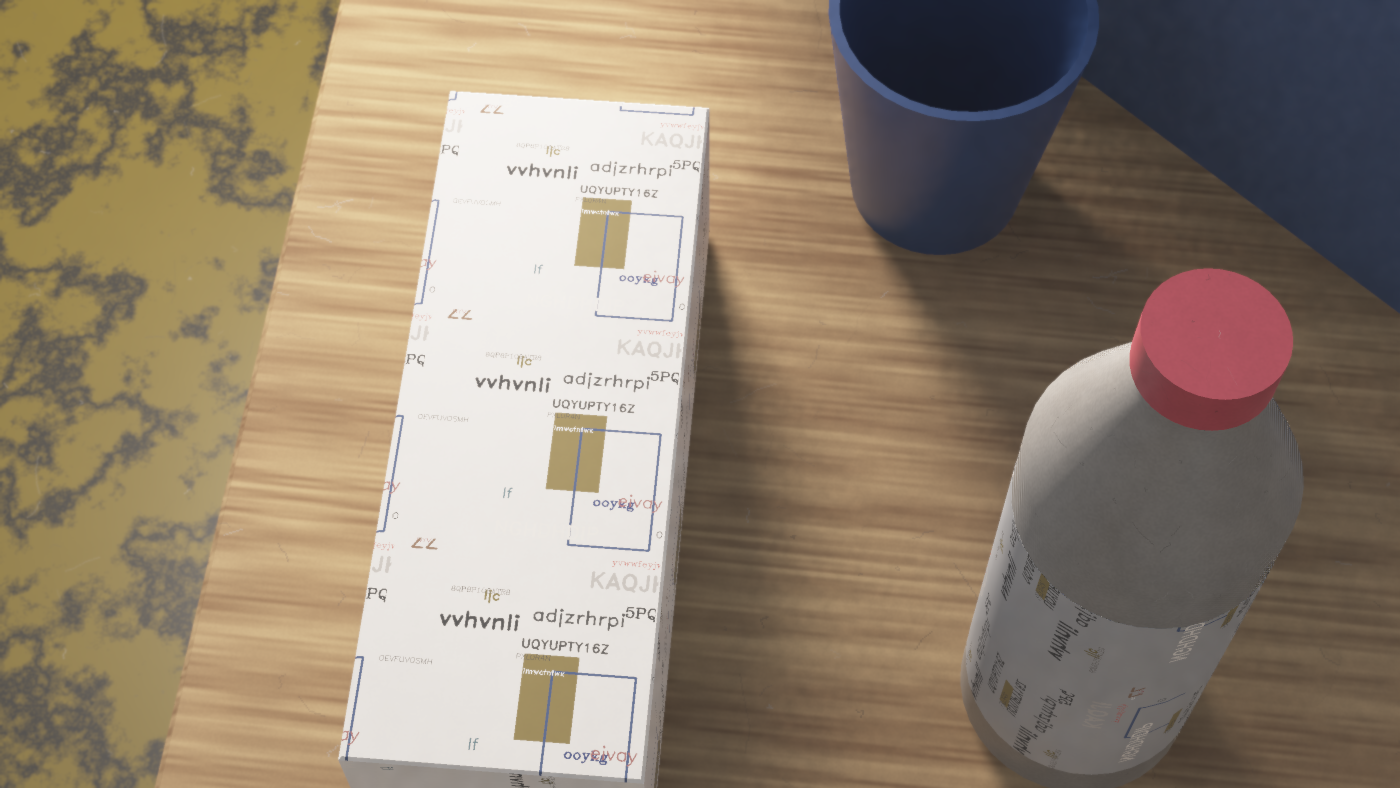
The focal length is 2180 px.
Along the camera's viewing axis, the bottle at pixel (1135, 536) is 18 inches out.
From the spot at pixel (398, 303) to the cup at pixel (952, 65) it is 7 inches.
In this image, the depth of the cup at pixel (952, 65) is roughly 26 inches.
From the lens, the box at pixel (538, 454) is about 22 inches away.
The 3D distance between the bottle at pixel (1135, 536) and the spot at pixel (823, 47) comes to 11 inches.
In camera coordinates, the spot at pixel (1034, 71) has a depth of 25 inches.
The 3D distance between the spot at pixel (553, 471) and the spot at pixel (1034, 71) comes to 8 inches.
